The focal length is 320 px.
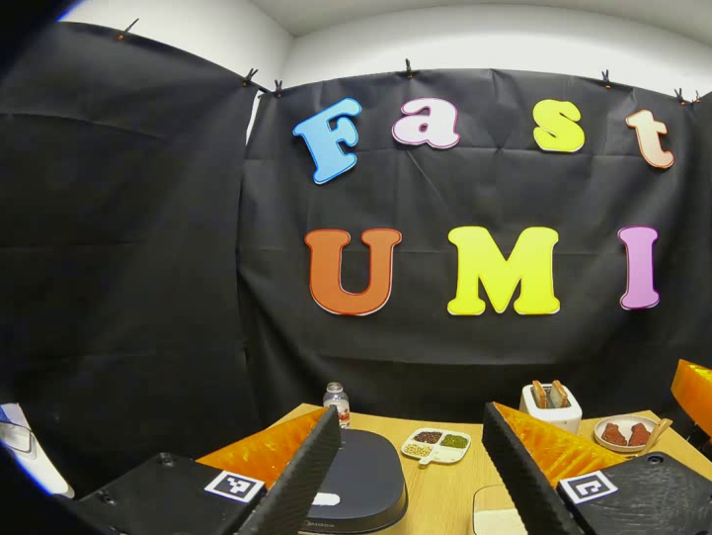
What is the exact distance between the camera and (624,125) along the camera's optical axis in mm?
690

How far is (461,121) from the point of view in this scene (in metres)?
0.912

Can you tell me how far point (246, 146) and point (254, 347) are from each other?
83.7cm

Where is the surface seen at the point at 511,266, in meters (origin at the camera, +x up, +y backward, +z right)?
(0.005, -0.835, 0.447)

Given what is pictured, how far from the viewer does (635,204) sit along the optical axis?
0.682 meters

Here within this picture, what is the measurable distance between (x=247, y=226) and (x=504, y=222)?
85.4cm

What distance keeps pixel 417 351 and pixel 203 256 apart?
29.17 inches

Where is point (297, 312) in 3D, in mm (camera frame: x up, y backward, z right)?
(-165, -1008, -193)

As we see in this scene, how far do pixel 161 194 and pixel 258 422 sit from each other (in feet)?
3.038

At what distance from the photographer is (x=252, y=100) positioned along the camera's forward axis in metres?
1.055

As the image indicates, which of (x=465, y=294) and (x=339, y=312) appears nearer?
(x=465, y=294)

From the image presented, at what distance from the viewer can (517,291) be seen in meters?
0.821

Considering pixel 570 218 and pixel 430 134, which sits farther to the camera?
pixel 430 134

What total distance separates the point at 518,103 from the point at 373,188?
61.9 centimetres

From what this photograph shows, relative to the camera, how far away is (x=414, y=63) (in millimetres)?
1077

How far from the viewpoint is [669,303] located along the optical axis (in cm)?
58.8

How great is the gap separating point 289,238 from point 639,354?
1.208 m

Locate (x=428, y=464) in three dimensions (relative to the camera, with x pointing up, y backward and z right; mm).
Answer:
(-479, -540, 129)

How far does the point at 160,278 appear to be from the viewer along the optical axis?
0.800m

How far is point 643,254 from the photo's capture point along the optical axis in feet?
2.161
